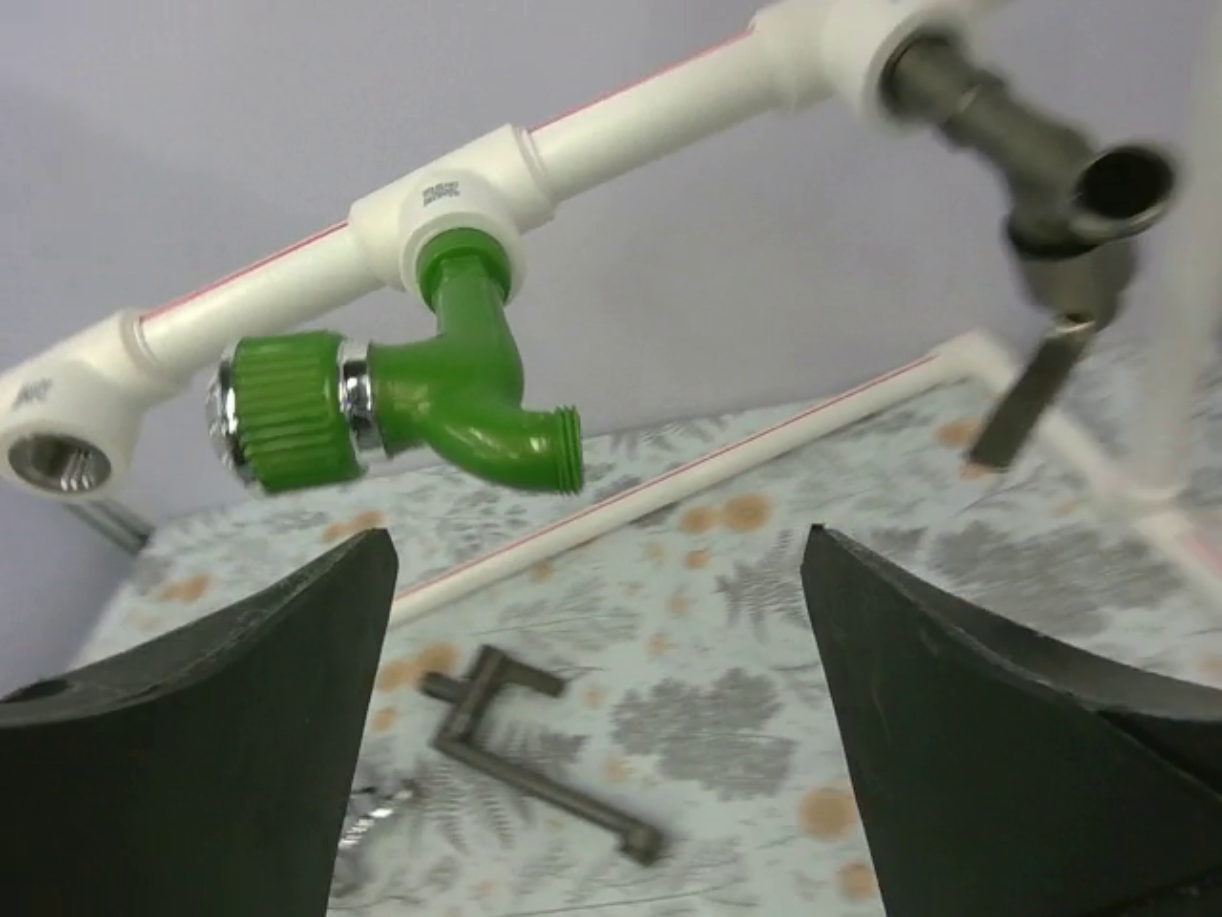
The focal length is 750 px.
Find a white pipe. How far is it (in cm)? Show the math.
Position in the image: (316, 276)
Endpoints: (151, 353), (361, 254)
Span in pixels = √((361 − 151)² + (353 − 254)²) = 232 px
Actual span ≈ 8.1 cm
Distance = focal length × actual span / span in pixels = 750 × 8.1 / 232 = 26.2 cm
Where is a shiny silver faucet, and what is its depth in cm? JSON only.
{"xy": [1083, 199], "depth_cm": 15.9}
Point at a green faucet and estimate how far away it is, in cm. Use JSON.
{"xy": [308, 402], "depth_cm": 16.5}
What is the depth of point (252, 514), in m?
0.87
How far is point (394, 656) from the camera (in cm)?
64.4
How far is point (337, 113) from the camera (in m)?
0.54
